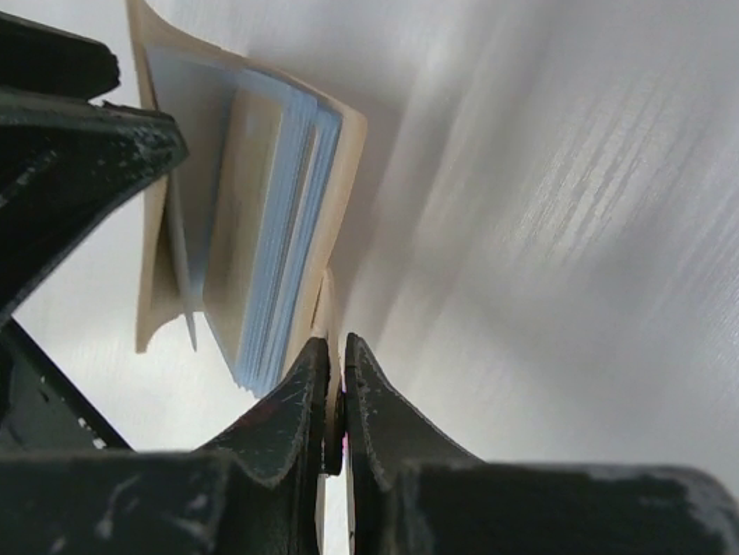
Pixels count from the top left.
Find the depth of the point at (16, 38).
0.153m
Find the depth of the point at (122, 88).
0.246m
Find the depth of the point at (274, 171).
0.151m
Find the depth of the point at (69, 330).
0.309m
